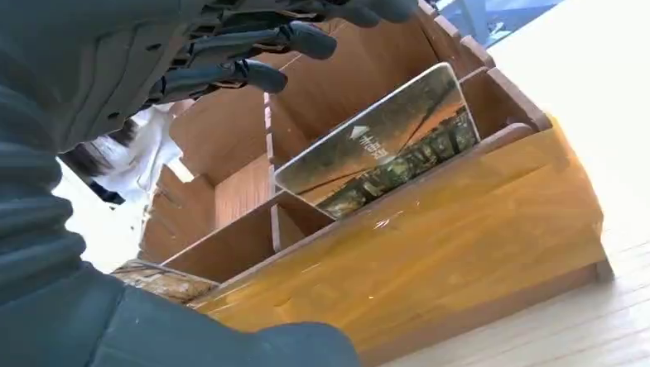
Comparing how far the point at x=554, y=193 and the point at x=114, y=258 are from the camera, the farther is the point at x=114, y=258.
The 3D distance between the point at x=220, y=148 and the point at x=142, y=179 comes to seventy-six centimetres.
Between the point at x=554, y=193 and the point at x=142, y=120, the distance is ninety-four centimetres.
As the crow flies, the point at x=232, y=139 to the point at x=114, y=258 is thirty-eight centimetres.
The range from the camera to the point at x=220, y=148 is twenty-seven centimetres.
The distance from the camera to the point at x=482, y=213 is eleven centimetres.
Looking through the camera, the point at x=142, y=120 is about eighty-eight centimetres away.
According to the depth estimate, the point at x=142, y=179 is ninety-two centimetres from the camera.
